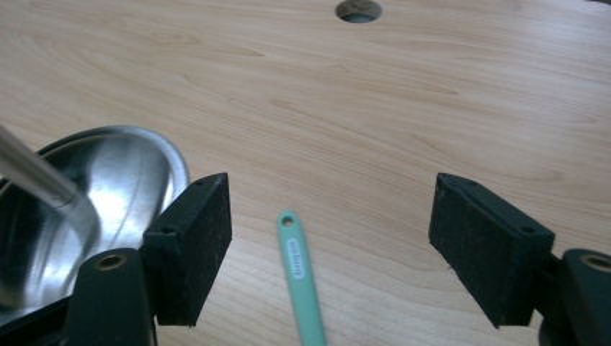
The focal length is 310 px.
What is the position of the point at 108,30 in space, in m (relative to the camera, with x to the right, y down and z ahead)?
(-0.214, -0.155, 0.339)

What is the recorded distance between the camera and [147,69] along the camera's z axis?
0.975ft

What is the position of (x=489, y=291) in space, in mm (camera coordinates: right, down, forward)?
(45, 29, 75)

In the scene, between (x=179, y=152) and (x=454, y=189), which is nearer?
(x=454, y=189)

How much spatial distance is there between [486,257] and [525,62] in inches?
10.83

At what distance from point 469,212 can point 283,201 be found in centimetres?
14.0

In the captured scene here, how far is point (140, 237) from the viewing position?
0.20 meters

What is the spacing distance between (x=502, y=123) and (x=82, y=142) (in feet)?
1.06

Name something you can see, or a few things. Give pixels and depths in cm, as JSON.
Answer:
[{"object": "green handle", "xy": [300, 277], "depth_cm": 17.5}]

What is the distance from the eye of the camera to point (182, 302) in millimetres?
67

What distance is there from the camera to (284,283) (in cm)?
17.8

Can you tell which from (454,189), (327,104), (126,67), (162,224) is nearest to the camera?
(162,224)

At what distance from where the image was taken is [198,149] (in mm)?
238

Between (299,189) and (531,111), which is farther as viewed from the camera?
(531,111)

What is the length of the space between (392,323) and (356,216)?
0.06 meters

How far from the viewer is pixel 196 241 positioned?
0.07 m

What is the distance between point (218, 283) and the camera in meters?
0.18

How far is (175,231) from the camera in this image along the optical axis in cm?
6.6
